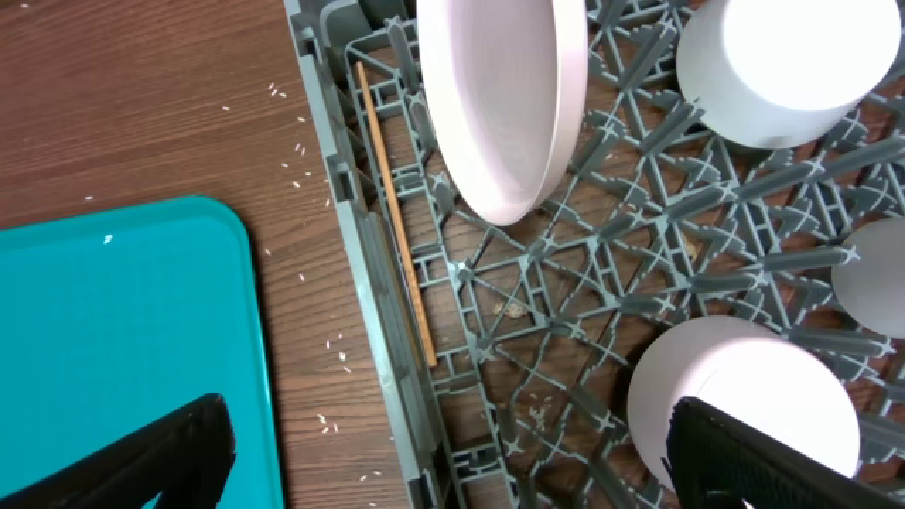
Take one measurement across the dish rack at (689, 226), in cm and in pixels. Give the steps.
Physical size ≈ 28.0 cm
Opposite edges: (348, 253), (856, 253)
Size in the image = 856 − 348 = 508 px
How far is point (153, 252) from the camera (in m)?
0.377
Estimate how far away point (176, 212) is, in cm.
36.9
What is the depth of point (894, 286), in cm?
25.6
